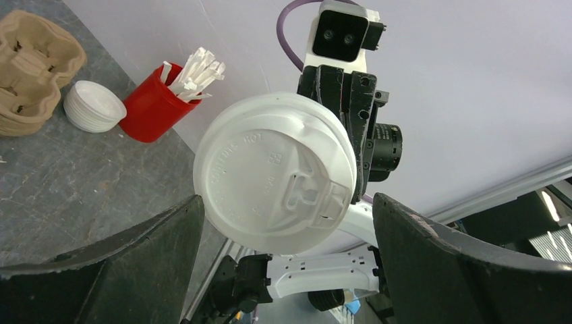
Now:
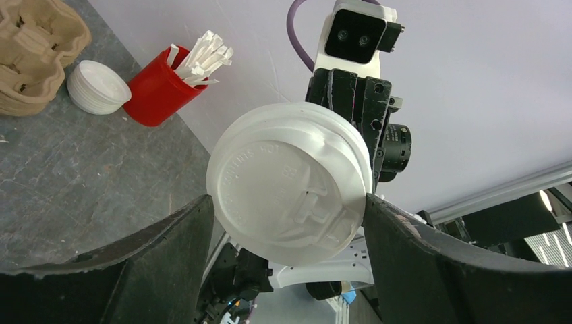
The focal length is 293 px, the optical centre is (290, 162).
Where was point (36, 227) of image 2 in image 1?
[33, 245]
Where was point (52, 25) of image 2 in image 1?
[49, 48]
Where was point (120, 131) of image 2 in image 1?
[116, 148]
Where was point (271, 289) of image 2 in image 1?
[270, 300]
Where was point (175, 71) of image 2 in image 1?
[169, 87]
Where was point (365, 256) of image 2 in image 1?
[364, 261]
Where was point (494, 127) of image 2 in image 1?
[485, 128]
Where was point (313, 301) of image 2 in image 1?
[316, 312]
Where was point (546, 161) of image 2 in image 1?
[539, 160]
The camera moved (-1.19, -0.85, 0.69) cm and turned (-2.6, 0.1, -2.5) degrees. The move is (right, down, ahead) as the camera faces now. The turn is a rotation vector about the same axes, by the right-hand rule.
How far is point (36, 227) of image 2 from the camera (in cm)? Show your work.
Match in image 1: (33, 245)
Lens distortion: small
Corrected for the turn = (33, 245) rotated by (2.6, -0.1, 2.5) degrees = (32, 220)
Parallax in y = 220 - 227 = -7 px, too small to triangulate
Estimated depth ~ 39.1 cm
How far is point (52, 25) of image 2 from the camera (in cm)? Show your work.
Match in image 1: (49, 48)
Lens distortion: small
Corrected for the turn = (49, 48) rotated by (2.6, -0.1, 2.5) degrees = (49, 21)
Parallax in y = 21 - 25 = -4 px, too small to triangulate
Estimated depth ~ 47.9 cm
